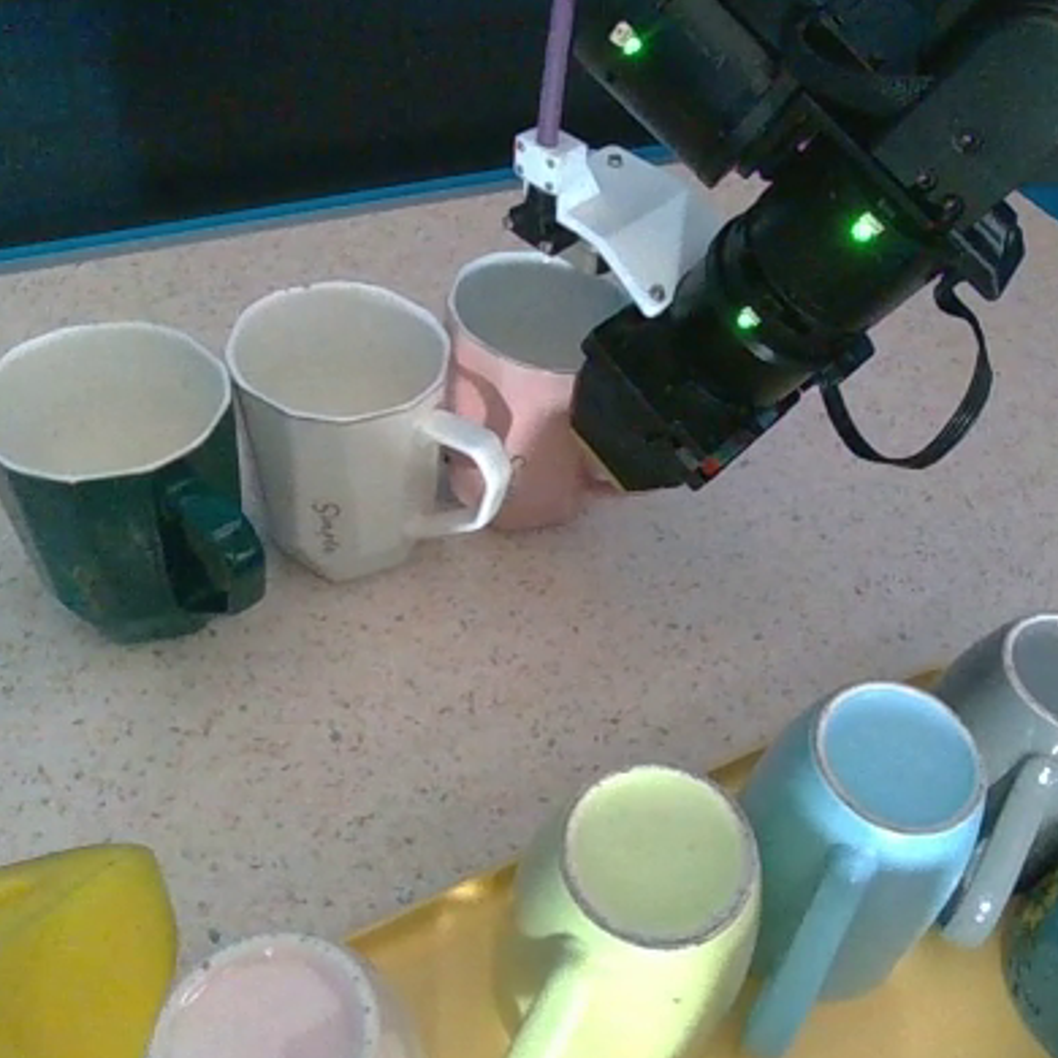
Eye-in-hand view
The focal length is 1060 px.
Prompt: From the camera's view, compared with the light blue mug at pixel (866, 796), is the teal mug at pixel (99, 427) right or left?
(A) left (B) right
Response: A

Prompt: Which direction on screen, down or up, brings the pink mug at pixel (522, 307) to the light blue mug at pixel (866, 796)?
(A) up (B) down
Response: B

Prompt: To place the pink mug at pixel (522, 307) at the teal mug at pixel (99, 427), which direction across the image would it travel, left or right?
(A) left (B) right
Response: A

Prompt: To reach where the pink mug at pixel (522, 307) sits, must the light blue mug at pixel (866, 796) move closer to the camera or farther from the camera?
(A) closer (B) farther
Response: B

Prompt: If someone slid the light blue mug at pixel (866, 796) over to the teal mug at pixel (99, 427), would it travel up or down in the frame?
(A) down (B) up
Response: B

